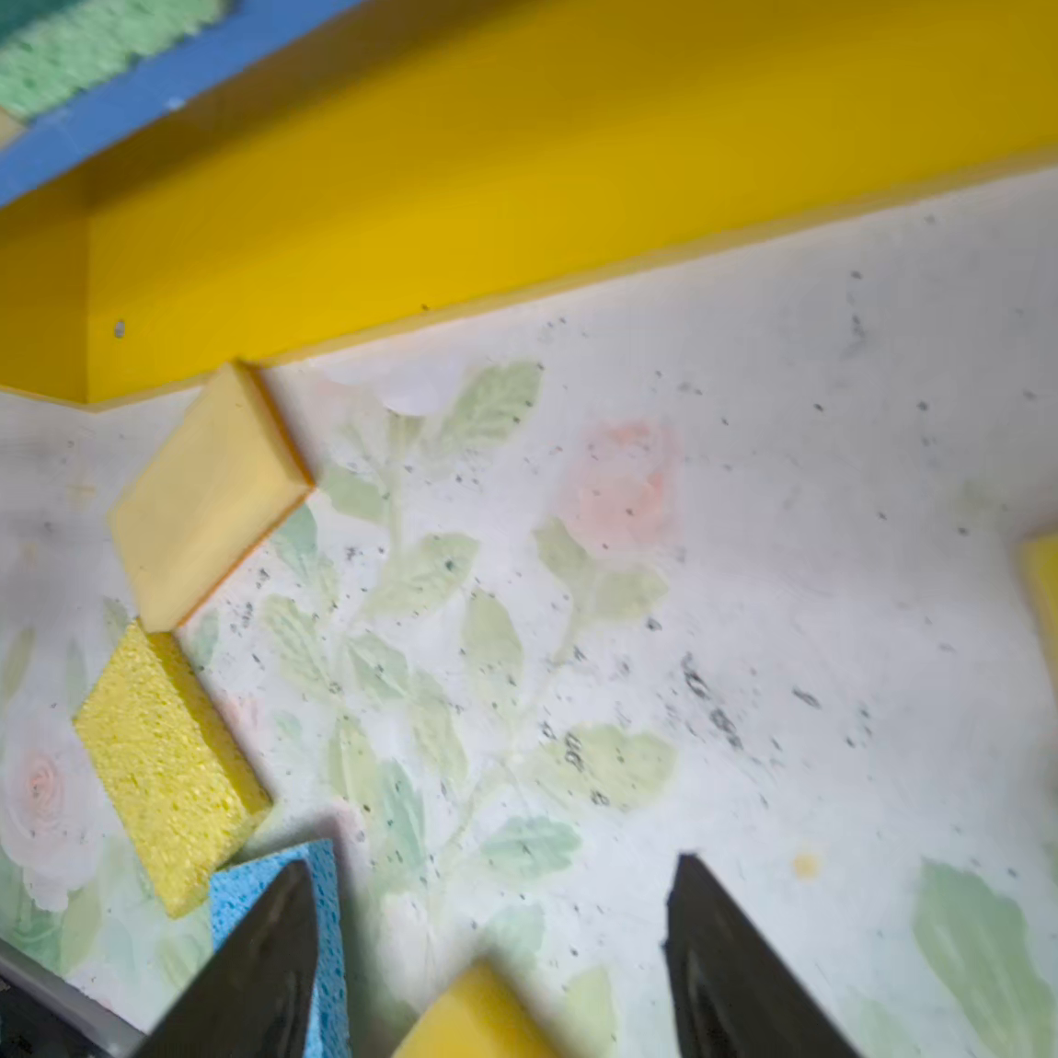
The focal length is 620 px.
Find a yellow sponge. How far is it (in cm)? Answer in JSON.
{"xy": [186, 791], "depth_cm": 30.2}
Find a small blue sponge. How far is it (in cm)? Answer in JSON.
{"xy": [235, 887], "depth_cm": 28.6}
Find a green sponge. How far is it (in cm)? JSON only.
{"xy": [51, 20], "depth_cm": 11.7}
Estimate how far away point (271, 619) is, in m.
0.303
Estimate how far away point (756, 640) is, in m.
0.203
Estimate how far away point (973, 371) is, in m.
0.180
